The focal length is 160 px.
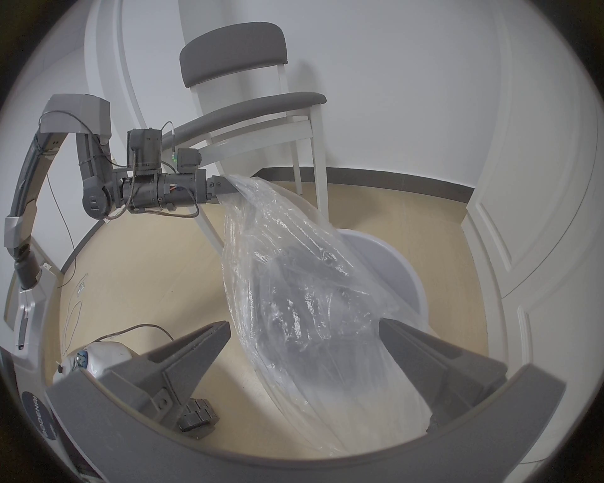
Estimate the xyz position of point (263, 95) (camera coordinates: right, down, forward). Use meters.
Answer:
(-0.186, -0.716, 0.612)

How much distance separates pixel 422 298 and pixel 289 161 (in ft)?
2.92

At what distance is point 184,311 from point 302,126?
641 mm

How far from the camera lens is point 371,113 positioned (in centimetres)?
54.1

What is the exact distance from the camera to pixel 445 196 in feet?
2.08

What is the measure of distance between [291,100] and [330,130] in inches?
20.04

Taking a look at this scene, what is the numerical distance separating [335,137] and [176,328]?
997mm

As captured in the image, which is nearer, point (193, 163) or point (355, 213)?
point (193, 163)

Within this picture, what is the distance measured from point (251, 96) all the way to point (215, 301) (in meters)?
0.94

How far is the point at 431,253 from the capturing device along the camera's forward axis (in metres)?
0.46

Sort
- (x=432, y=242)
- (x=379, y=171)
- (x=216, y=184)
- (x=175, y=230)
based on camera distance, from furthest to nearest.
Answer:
(x=175, y=230) > (x=379, y=171) > (x=432, y=242) > (x=216, y=184)

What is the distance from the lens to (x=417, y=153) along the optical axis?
1.888 feet

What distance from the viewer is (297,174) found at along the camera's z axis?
0.74 metres

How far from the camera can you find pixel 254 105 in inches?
9.43

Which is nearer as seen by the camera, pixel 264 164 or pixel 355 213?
pixel 355 213

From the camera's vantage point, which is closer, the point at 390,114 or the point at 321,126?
the point at 321,126

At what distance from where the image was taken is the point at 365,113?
0.55 m

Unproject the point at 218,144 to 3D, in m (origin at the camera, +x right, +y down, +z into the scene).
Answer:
(-0.169, -0.198, 0.275)

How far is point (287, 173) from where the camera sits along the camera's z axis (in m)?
0.91

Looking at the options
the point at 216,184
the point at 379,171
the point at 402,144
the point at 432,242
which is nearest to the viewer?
the point at 216,184

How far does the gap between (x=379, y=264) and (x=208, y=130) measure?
0.39 metres

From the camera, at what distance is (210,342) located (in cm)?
6.8

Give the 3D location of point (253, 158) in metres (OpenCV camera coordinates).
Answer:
(-0.275, -0.482, 0.847)
